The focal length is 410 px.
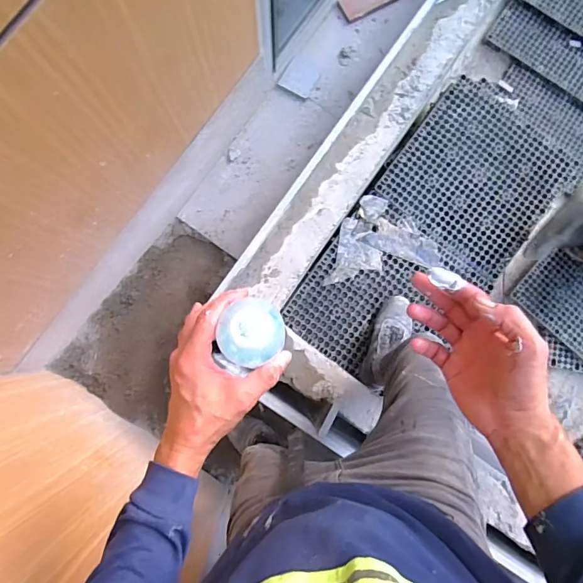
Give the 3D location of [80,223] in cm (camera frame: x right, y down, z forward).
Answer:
(-48.7, -15.6, 94.4)

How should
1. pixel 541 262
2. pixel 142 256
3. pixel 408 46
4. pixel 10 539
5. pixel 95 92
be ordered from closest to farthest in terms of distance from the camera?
pixel 10 539
pixel 95 92
pixel 408 46
pixel 142 256
pixel 541 262

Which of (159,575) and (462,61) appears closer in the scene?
(159,575)

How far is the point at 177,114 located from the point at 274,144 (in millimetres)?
495

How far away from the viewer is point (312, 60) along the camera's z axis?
59.36 inches

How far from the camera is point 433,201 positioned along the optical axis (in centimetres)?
137.7

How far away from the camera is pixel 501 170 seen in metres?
1.404

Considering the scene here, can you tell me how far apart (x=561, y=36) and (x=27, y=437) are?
237.3 cm

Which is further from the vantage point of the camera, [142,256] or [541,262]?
[541,262]

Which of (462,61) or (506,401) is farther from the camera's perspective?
(462,61)

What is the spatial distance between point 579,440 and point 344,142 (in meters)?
1.507

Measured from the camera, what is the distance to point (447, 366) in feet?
1.455

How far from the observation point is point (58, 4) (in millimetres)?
572

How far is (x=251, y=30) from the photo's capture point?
1.091 meters

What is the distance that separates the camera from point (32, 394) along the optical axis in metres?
1.071

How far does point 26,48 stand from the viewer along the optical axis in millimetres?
572

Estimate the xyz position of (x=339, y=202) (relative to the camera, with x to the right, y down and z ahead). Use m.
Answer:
(0.128, -0.237, 1.090)

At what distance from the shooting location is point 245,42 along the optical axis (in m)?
1.101

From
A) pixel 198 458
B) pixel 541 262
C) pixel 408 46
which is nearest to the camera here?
pixel 198 458

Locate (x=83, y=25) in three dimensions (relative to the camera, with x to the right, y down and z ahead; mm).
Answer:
(-318, -406, 623)

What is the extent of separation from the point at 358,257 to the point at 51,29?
37.80 inches

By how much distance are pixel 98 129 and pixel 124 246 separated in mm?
495

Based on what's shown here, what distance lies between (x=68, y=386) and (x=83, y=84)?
90.4 cm
